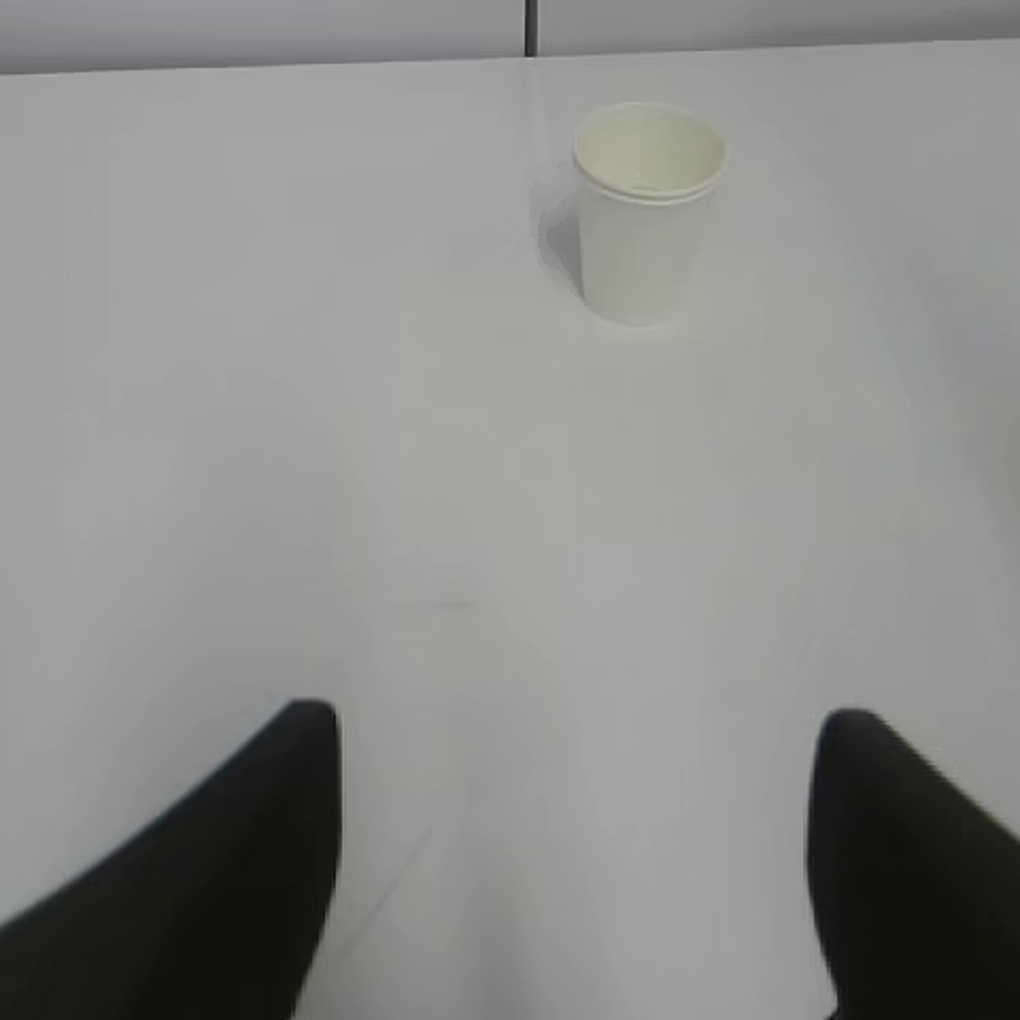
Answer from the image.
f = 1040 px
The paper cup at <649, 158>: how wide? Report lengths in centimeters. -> 6 cm
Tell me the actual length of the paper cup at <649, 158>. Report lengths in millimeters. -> 100 mm
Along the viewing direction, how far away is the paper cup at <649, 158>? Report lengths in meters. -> 0.50 m
